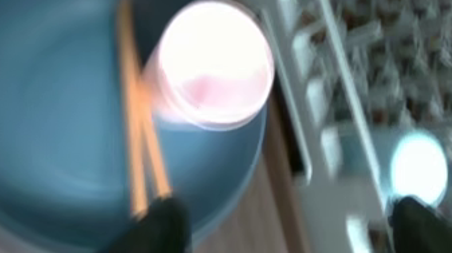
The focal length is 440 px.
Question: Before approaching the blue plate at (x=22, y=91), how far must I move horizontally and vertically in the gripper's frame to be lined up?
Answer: 0.170 m to the left and 0.068 m down

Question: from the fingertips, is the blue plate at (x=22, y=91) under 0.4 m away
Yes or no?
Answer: yes

